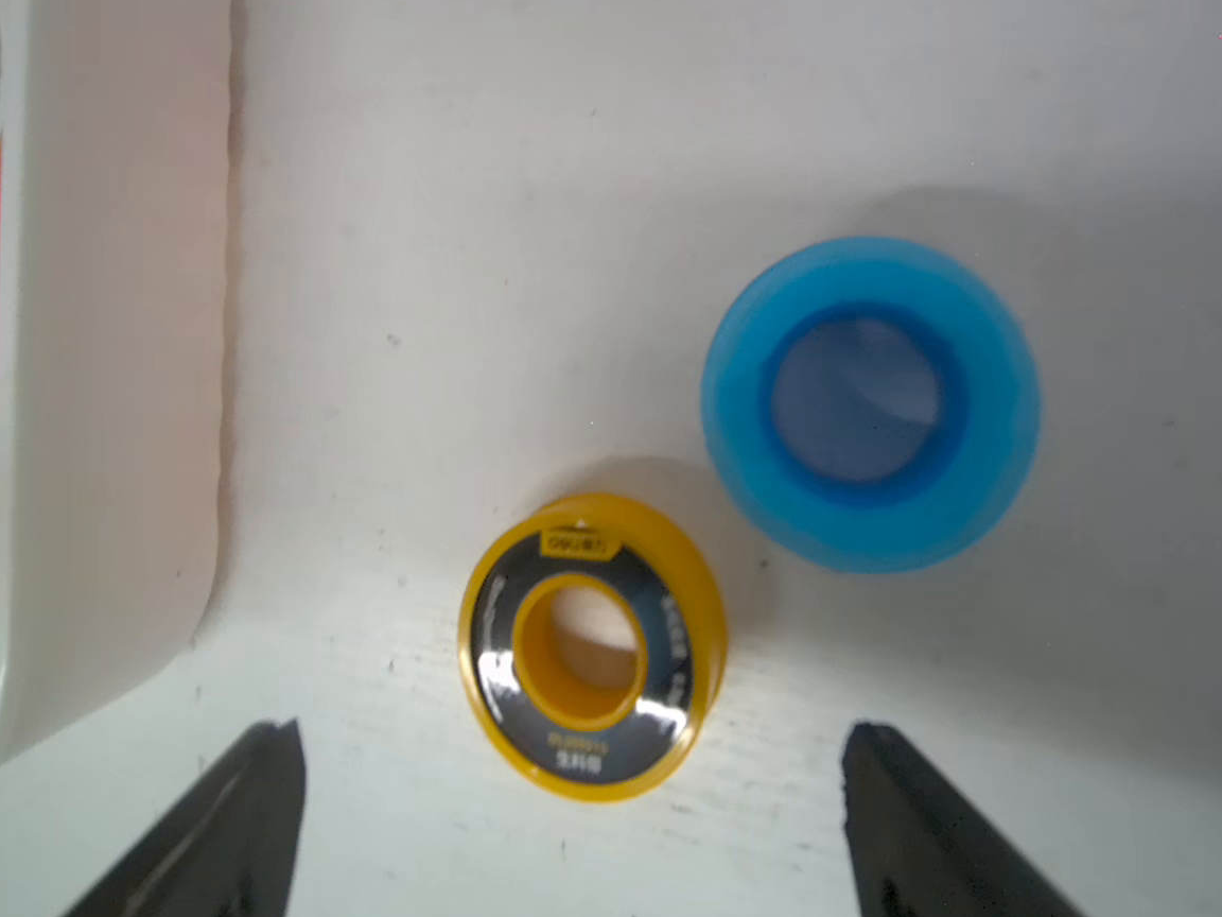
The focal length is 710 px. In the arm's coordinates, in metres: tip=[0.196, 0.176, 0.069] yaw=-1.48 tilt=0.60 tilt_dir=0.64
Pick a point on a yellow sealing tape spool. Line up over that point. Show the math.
Yellow sealing tape spool: pixel (596, 740)
Where the gripper would land: (644, 643)
Error right in the picture ~ -0.010 m
Error up in the picture ~ -0.019 m
Picture right, in the arm's axes = (cos(yaw), sin(yaw)) = (cos(-1.48), sin(-1.48)) = (0.091, -0.996)
Picture up, in the arm's axes = (-sin(yaw), cos(yaw)) = (0.996, 0.091)
Move = error right * picture right + error up * picture up = -0.010 * (0.091, -0.996) + (-0.019) * (0.996, 0.091) = (-0.020, 0.008) m
New position = tip + move = (0.196, 0.176) + (-0.020, 0.008) = (0.176, 0.184) m
Distance to move = sqrt((-0.020)**2 + 0.008**2) = 0.022 m
Already lined up (within 0.02 m)? 0.022 >= 0.02, so no
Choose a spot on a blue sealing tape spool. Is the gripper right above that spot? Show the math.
Blue sealing tape spool: pixel (872, 377)
Where the gripper would land: (644, 643)
Error right in the picture ~ 0.043 m
Error up in the picture ~ 0.049 m
Picture right, in the arm's axes = (cos(yaw), sin(yaw)) = (cos(-1.48), sin(-1.48)) = (0.091, -0.996)
Picture up, in the arm's axes = (-sin(yaw), cos(yaw)) = (0.996, 0.091)
Move = error right * picture right + error up * picture up = 0.043 * (0.091, -0.996) + 0.049 * (0.996, 0.091) = (0.053, -0.038) m
New position = tip + move = (0.196, 0.176) + (0.053, -0.038) = (0.249, 0.138) m
Distance to move = sqrt(0.053**2 + (-0.038)**2) = 0.065 m
Lined up (within 0.02 m)? 0.065 >= 0.02, so no
